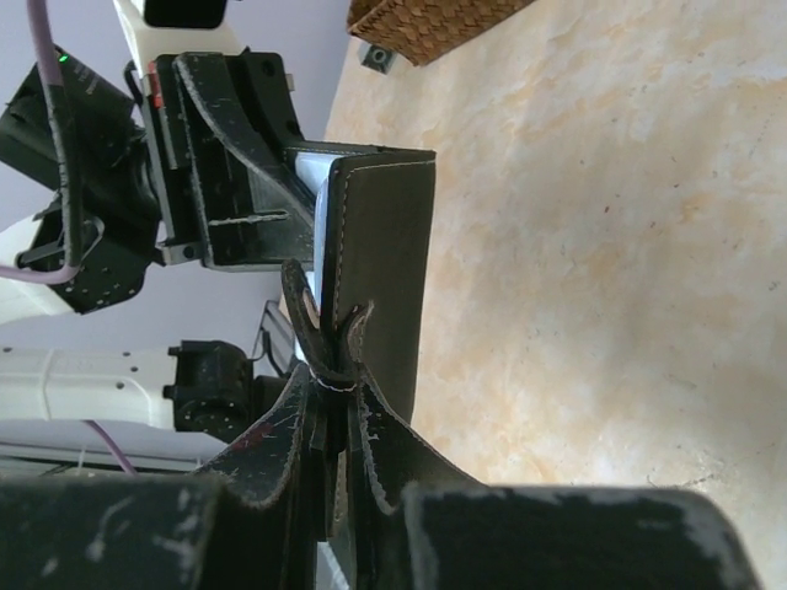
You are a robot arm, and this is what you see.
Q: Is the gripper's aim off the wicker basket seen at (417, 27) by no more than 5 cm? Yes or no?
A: no
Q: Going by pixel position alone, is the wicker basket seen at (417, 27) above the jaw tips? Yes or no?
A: Yes.
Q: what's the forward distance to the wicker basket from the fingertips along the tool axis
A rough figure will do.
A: Roughly 36 cm ahead of the tips.
